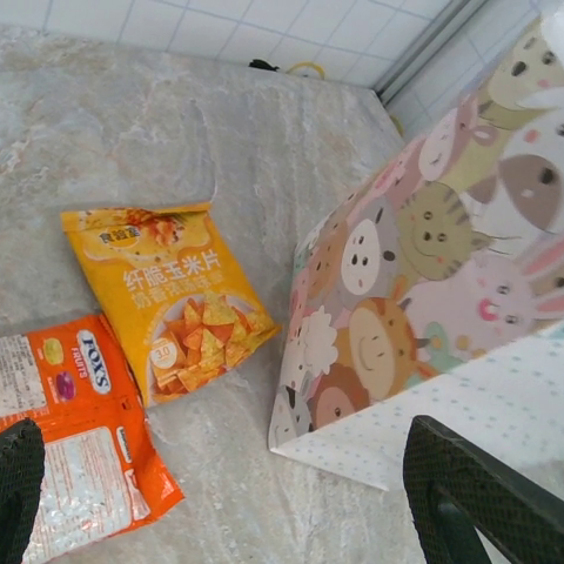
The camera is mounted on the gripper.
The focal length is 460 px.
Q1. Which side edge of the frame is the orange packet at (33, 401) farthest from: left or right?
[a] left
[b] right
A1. b

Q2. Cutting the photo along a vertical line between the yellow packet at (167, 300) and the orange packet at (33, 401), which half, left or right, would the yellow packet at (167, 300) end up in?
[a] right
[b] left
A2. a

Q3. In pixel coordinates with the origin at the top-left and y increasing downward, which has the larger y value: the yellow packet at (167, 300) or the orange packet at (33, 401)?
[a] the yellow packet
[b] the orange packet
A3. b

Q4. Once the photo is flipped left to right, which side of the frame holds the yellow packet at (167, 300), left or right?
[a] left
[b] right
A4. b

